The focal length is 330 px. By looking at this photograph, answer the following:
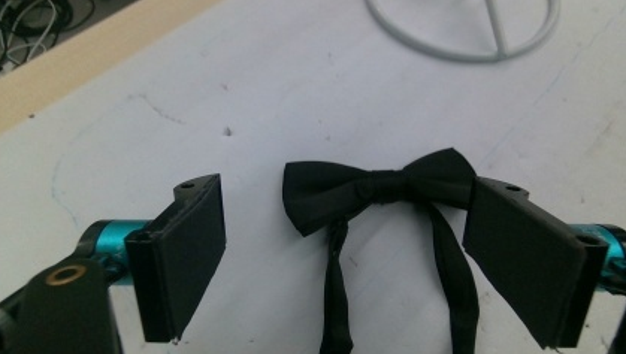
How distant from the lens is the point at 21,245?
16.4 cm

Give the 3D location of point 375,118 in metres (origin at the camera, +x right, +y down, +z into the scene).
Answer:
(0.037, -0.035, 0.192)

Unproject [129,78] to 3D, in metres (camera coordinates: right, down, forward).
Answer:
(-0.118, -0.063, 0.206)

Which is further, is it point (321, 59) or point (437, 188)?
point (321, 59)

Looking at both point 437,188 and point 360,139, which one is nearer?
point 437,188

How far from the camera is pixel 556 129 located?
0.188m

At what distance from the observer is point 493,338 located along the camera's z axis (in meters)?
0.145

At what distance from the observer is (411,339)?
5.71 inches

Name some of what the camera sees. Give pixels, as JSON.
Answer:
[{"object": "black bow tie", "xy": [377, 185]}]

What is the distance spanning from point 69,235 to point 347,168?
0.485 feet

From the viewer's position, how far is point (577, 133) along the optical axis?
0.186 metres

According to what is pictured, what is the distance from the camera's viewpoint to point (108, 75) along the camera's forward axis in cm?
20.7

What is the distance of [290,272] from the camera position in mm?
158

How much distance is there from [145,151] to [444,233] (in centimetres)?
16.7

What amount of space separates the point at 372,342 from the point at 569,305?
96mm

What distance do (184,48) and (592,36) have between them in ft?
0.893

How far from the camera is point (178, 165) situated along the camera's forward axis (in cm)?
18.2

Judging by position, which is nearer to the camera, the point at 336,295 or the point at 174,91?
the point at 336,295
